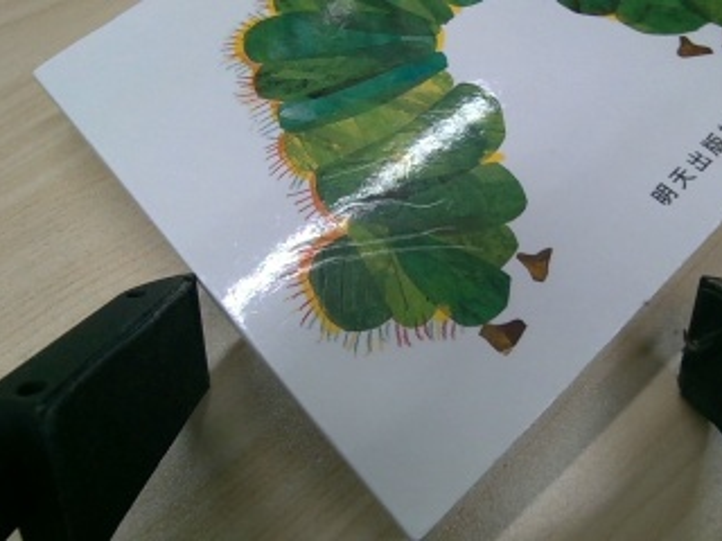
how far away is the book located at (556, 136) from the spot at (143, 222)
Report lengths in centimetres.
9.2

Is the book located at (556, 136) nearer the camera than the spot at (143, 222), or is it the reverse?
book located at (556, 136)

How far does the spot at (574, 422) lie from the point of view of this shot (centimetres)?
9.0

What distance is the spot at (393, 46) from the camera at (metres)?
0.099

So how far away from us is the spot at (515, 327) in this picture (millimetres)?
77

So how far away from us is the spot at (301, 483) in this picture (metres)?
0.090

